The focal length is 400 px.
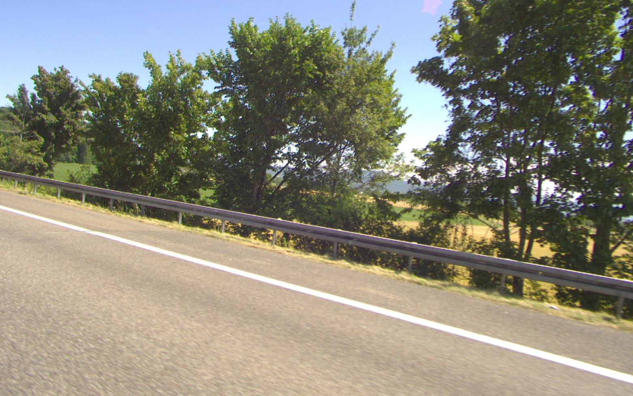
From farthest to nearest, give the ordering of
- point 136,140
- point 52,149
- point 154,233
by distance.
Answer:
point 52,149
point 136,140
point 154,233

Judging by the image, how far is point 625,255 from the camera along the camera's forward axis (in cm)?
1065

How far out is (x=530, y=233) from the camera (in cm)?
1258

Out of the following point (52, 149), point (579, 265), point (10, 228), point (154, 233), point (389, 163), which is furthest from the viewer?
point (52, 149)

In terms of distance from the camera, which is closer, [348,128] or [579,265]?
[579,265]

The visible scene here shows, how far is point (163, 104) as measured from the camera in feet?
64.0

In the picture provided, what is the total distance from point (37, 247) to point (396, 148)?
13588 millimetres

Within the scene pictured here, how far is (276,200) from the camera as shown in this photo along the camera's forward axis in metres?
15.8

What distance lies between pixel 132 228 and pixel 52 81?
25.2 m

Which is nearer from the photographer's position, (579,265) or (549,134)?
(579,265)

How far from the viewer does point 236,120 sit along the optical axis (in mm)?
19905

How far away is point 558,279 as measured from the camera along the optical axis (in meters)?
7.73

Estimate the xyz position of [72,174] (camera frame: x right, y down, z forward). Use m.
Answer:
(-14.31, -1.31, 23.33)

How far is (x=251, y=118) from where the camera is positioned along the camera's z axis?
1667 cm

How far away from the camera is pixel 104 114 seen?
20801mm

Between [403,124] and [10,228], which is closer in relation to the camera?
[10,228]

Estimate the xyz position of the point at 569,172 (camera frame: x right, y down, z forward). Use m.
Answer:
(6.75, -0.66, 10.75)

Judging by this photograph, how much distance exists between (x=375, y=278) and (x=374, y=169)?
661cm

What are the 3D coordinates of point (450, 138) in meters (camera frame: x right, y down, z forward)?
(4.28, -1.82, 12.83)

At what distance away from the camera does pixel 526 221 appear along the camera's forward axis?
11.5 m

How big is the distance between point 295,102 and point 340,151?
119 inches

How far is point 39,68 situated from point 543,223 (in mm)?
33410

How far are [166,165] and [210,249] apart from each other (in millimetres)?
11908
